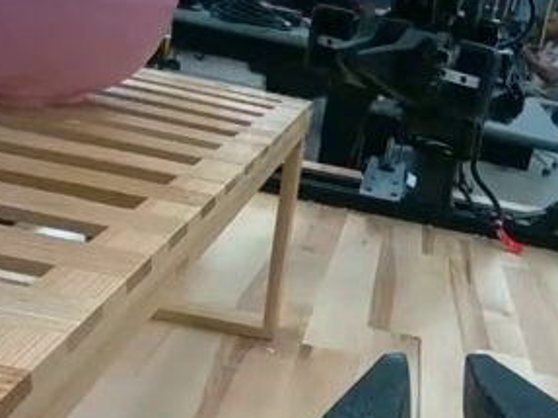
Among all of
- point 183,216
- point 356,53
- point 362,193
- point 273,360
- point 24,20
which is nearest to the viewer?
point 183,216

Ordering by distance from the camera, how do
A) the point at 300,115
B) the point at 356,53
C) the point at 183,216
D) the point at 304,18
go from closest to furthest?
the point at 183,216
the point at 300,115
the point at 356,53
the point at 304,18

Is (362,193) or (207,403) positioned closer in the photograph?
(207,403)

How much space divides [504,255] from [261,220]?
0.271 meters

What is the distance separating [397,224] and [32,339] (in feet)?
2.073

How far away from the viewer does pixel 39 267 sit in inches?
5.88

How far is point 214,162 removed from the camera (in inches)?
9.67

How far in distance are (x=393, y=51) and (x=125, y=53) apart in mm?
312

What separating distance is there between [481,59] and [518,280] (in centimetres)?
22.4

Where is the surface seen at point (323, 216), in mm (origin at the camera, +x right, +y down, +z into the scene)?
(52, 9, 720)

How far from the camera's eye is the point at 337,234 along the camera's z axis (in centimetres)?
67.1

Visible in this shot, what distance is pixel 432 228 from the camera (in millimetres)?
730

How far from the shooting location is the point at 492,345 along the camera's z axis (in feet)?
1.577

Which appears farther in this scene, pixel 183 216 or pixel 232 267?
pixel 232 267

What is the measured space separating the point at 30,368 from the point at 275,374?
12.06 inches

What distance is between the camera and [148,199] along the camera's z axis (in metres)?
0.196

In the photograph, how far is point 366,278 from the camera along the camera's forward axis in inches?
22.45

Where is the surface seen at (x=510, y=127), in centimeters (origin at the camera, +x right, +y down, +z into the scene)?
(42.1, -15.0, 111.7)

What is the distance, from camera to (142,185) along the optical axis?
20.5 centimetres

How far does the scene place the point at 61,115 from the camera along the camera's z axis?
0.895ft

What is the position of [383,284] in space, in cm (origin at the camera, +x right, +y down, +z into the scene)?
(9.6, 6.9, 56.6)

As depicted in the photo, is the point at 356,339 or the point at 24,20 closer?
the point at 24,20

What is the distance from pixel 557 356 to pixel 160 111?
1.191 feet
